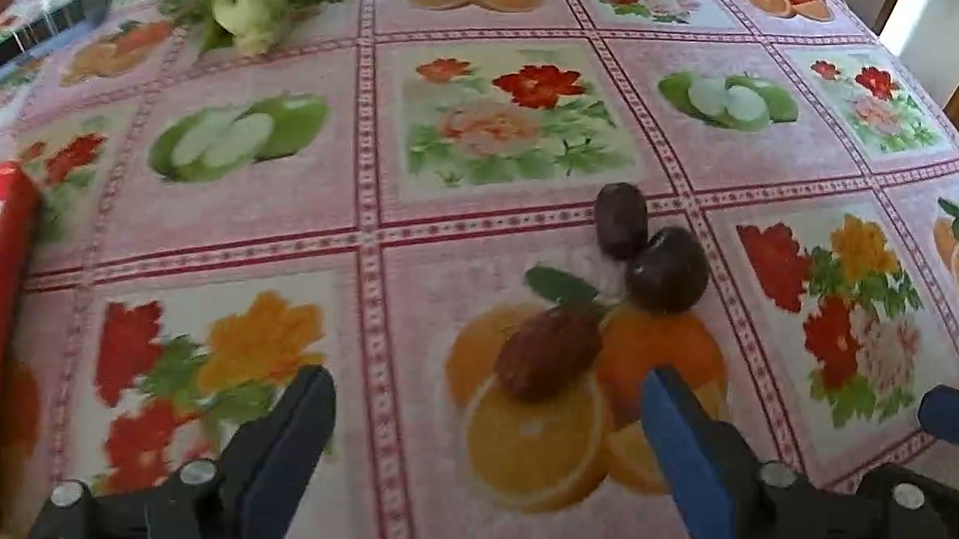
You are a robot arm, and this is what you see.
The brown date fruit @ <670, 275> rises twenty millimetres from the table.
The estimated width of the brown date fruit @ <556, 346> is twenty-one millimetres.
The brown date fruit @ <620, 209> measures eighteen millimetres across.
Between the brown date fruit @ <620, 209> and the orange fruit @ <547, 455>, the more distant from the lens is the brown date fruit.
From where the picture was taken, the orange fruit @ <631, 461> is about one hundred twenty-nine millimetres away.
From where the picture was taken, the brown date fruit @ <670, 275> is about one hundred forty-five millimetres away.
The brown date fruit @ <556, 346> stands fifteen millimetres high.
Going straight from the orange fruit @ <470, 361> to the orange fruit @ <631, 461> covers fifty-six millimetres.
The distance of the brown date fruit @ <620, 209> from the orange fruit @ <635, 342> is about forty-four millimetres.
